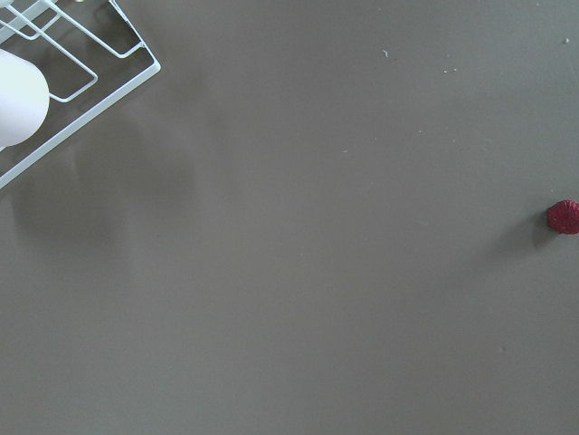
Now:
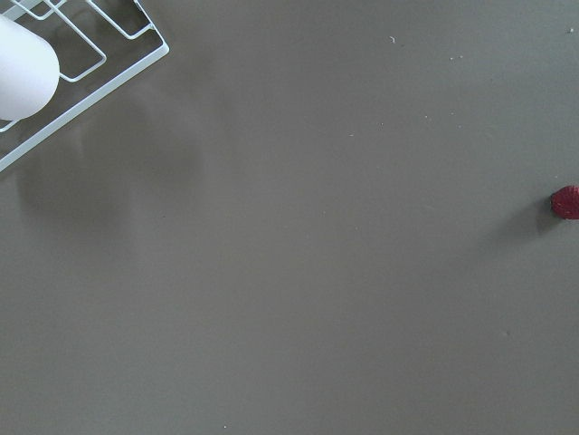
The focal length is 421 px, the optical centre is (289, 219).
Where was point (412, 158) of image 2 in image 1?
[407, 173]
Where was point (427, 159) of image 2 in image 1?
[421, 175]
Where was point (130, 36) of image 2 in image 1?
[121, 55]
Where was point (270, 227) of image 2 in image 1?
[264, 246]
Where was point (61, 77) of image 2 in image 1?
[52, 98]
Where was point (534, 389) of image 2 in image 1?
[530, 404]
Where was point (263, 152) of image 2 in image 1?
[256, 170]
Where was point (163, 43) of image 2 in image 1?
[154, 61]
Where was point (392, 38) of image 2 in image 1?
[384, 52]
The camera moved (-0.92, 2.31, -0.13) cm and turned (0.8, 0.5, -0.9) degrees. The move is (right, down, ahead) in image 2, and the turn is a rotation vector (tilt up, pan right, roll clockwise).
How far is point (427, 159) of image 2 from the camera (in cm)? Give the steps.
Same point in image 1: (421, 175)
Lens distortion: small
Corrected for the turn = (421, 175) rotated by (-0.8, -0.5, 0.9) degrees = (417, 183)
Shift in y = 183 - 159 = 24 px
Pixels from centre = 183 - 219 = -36 px
Depth = (focal length * move down - pixels from centre * move ahead) / shift = (421 * 2.31 - (-36) * (-0.13)) / 24 = (972.51 - 4.68) / 24 = 967.83 / 24 = 40.3 cm
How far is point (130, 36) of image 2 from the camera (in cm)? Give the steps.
Same point in image 1: (121, 55)
Lens distortion: small
Corrected for the turn = (121, 55) rotated by (-0.8, -0.5, 0.9) degrees = (120, 59)
Shift in y = 59 - 36 = 23 px
Pixels from centre = 59 - 219 = -160 px
Depth = (focal length * move down - pixels from centre * move ahead) / shift = (421 * 2.31 - (-160) * (-0.13)) / 23 = (972.51 - 20.8) / 23 = 951.71 / 23 = 41.4 cm
